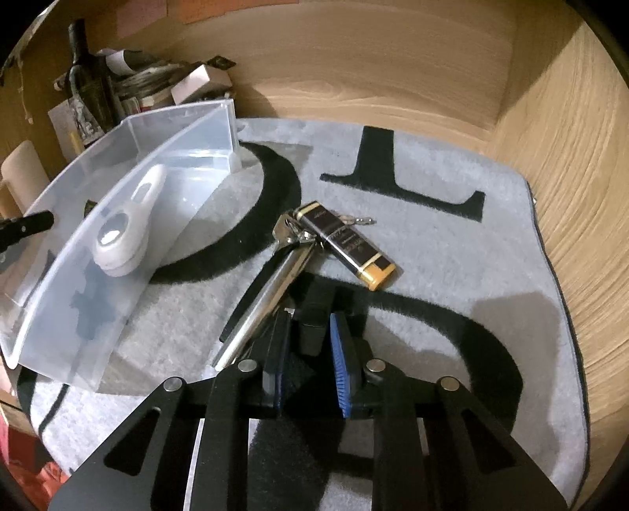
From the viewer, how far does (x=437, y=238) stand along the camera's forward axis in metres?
0.17

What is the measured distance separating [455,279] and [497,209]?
0.412 feet

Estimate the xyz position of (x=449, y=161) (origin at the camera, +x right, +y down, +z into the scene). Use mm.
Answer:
(168, -117, 234)

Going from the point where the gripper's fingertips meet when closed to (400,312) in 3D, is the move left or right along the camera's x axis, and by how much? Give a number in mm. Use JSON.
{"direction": "right", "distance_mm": 55}

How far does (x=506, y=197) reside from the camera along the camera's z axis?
0.20 m

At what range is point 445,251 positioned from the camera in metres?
0.17

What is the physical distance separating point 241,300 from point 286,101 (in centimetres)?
34.3

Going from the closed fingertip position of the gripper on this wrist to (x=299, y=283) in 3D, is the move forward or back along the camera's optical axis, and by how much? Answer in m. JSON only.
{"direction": "forward", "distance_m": 0.022}

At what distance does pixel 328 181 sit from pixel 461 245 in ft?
0.43

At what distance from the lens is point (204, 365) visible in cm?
11.7

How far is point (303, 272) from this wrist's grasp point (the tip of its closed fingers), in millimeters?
40

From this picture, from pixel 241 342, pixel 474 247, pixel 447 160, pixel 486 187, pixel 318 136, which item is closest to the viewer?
pixel 241 342

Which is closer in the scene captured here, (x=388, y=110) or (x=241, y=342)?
(x=241, y=342)

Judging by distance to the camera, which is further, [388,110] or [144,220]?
[388,110]

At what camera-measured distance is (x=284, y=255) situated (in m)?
0.14

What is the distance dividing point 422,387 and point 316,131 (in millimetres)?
302

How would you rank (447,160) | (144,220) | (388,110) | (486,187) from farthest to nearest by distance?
(388,110) > (447,160) > (486,187) > (144,220)

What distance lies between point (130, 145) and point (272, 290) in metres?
0.28

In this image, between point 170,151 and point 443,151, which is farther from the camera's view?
point 443,151

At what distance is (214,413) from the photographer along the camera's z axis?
0.180 ft

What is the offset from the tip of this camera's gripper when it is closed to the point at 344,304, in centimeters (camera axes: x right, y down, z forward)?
(2.1, -1.1, 1.3)

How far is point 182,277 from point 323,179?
5.95 inches

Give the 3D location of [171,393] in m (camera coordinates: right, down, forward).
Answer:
(-0.044, 0.042, 0.060)

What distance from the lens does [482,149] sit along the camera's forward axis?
0.961ft

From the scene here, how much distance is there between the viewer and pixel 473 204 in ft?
0.66

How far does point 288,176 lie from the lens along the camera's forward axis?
22.4 centimetres

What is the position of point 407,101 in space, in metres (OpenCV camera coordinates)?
(0.150, -0.241, 0.285)
